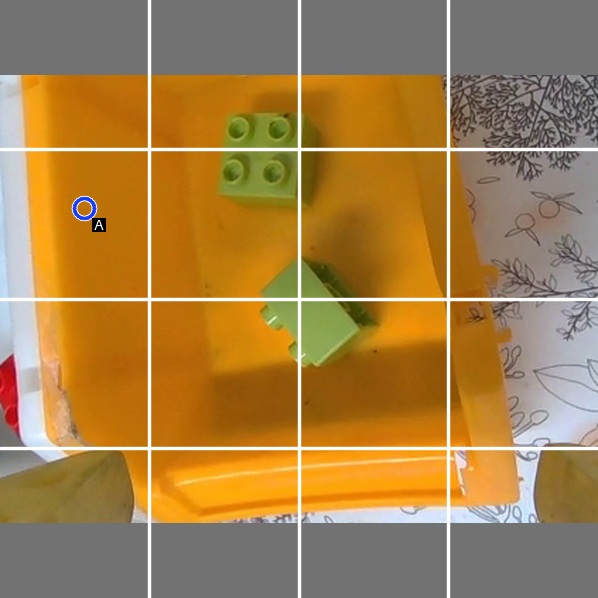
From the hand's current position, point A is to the left.
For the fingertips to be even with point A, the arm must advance nine centimetres.
